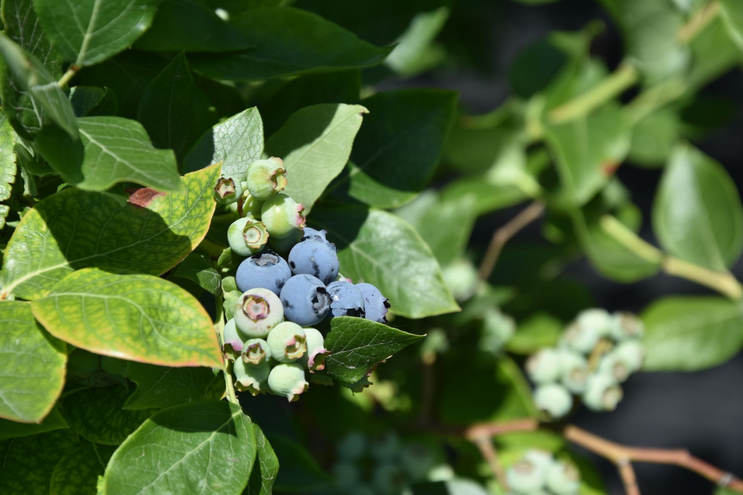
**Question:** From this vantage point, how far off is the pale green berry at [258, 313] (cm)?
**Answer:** 23.1 cm.

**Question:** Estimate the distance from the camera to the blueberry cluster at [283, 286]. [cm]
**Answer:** 24.0 cm.

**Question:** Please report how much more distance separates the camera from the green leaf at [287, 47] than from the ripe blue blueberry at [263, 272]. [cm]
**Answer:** 3.8 cm.

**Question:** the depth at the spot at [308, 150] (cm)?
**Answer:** 26.1 cm.

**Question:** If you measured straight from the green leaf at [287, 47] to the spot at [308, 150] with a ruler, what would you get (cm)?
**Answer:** 3.3 cm.

